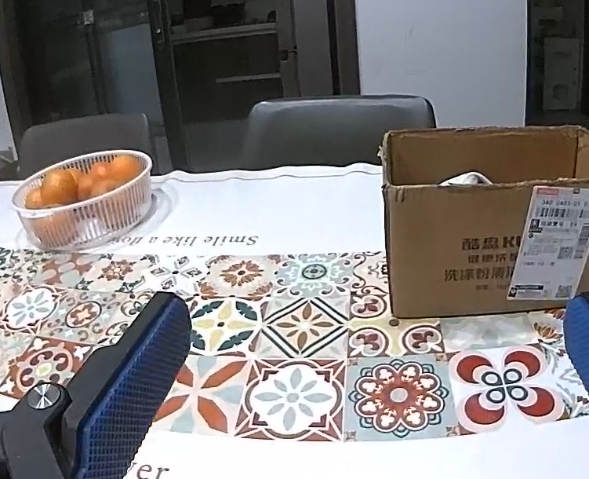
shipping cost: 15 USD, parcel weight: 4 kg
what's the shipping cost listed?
15 USD
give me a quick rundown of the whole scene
A table with a white cloth and a colorful patterned tile print has a plastic basket of orange fruit on the left and an open cardboard box with a shipping label on the right. Two dark chairs are behind the table, with glass-paneled doors in the background. Parts of a black and blue gripper show at the lower left and right edge.
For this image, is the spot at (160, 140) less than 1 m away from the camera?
nope
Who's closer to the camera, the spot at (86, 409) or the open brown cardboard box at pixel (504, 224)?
The spot at (86, 409) is closer.
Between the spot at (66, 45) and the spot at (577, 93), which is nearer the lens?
The spot at (66, 45) sits closer.
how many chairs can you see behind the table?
Two chairs
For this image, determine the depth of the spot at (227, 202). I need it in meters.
Looks like 0.79 m.
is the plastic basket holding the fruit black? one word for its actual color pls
White
